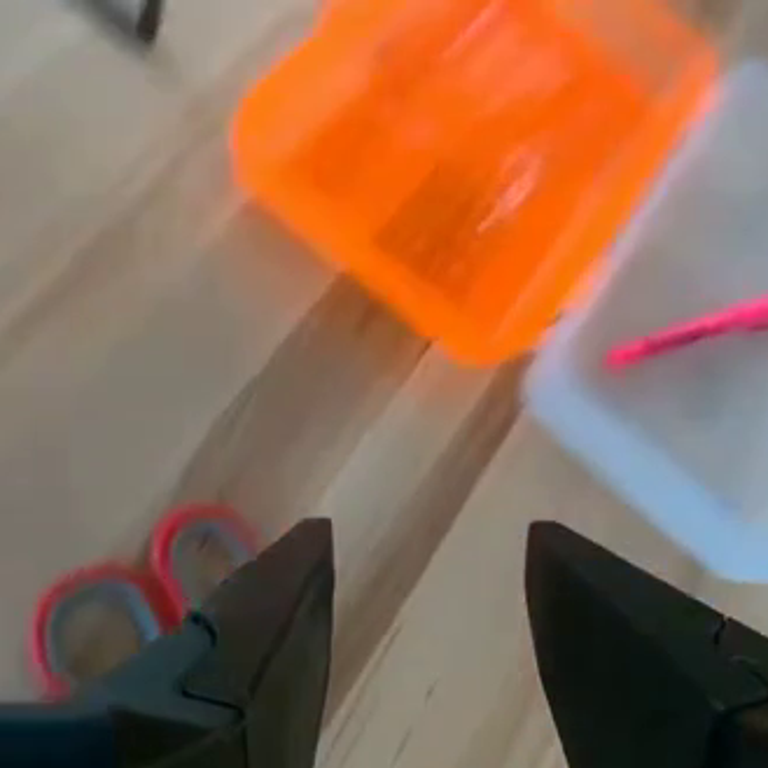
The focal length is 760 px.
If the orange lid is tapped gently on its left side as the camera sees it, so it shifts a bit, are the scissors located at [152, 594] and the orange lid closer together or further apart afterwards?
A) further apart
B) closer together
Answer: A)
Which vertical edge of the frame is the closest one to the scissors, left or right?
A) left
B) right
Answer: A)
